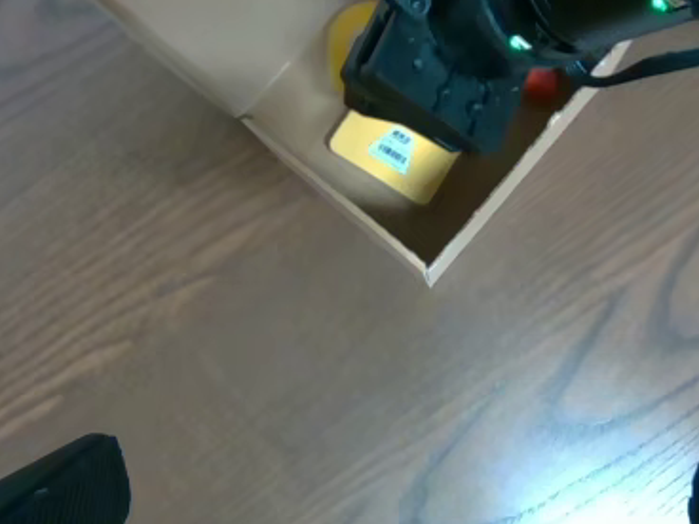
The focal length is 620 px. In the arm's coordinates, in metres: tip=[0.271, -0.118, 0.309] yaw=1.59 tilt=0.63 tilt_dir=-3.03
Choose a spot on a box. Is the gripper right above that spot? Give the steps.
Box: at (219, 12)
Spot straight below the gripper: (432, 384)
Offset right in the image ~ -0.124 m
Offset up in the image ~ 0.215 m
Image right, in the arm's axes = (cos(yaw), sin(yaw)) = (cos(1.59), sin(1.59)) = (-0.019, 1.000)
Image up, in the arm's axes = (-sin(yaw), cos(yaw)) = (-1.000, -0.019)
Move = offset right * image right + offset up * image up = -0.124 * (-0.019, 1.000) + 0.215 * (-1.000, -0.019) = (-0.213, -0.128) m
Goal = tip + move = (0.271, -0.118) + (-0.213, -0.128) = (0.058, -0.246) m
Length of the move = sqrt((-0.213)**2 + (-0.128)**2) = 0.249 m
Lined up (within 0.02 m)? 0.249 >= 0.02, so no
